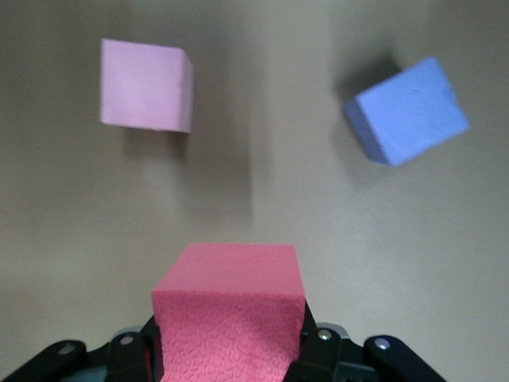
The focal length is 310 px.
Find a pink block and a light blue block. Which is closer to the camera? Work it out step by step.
Pink block: at (228, 302), depth ~ 11.2 cm
Light blue block: at (409, 113), depth ~ 22.1 cm
Comparison: 11.2 < 22.1
Answer: pink block
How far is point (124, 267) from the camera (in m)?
0.323
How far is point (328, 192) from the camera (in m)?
0.293
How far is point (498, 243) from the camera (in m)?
0.286
